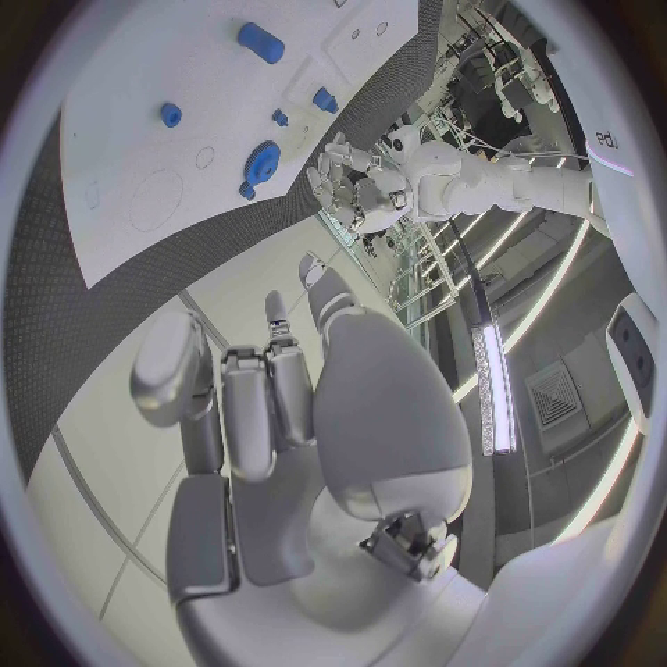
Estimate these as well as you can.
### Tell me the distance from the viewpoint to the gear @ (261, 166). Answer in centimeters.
I'd say 21.9 cm.

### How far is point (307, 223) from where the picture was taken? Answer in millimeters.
It's roughly 1348 mm from the lens.

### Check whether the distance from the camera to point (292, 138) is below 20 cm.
no

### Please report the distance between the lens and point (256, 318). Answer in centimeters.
Somewhere near 95.9 cm.

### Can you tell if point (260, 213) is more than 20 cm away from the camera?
yes

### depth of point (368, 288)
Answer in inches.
The camera is 57.0 in from point (368, 288).

